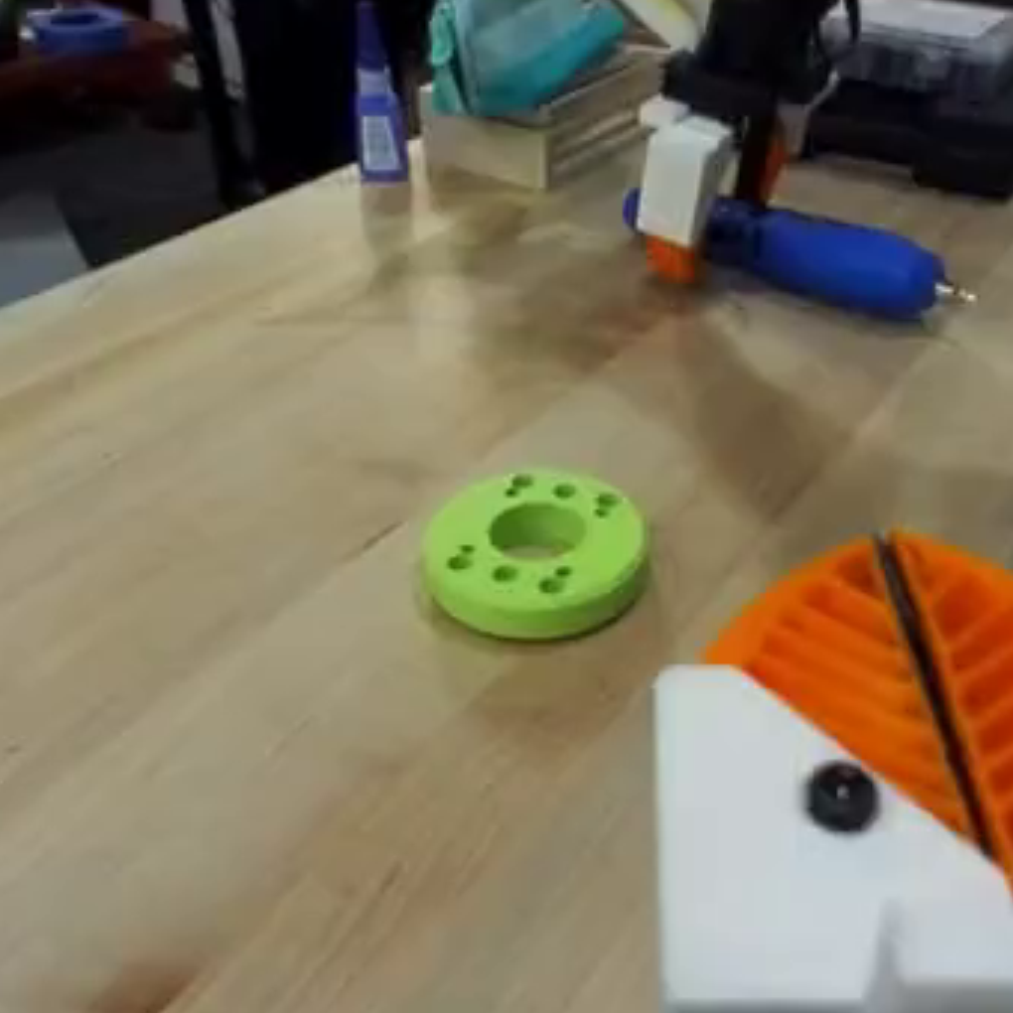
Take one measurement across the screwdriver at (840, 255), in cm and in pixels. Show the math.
True span ~ 4.5 cm
Edges: (829, 301), (849, 223)
Span in the image = sqrt((849 - 829)**2 + (301 - 223)**2) = 81 px
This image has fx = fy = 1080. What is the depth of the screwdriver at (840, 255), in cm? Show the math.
Distance from the camera = focal length * true span / span in the image = 1080 * 4.5 / 81 = 60.0 cm
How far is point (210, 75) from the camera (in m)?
1.876
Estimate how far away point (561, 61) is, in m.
0.765
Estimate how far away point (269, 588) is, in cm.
42.9
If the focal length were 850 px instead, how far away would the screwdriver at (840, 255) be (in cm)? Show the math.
Distance from the camera = focal length * true span / span in the image = 850 * 4.5 / 81 = 47.2 cm
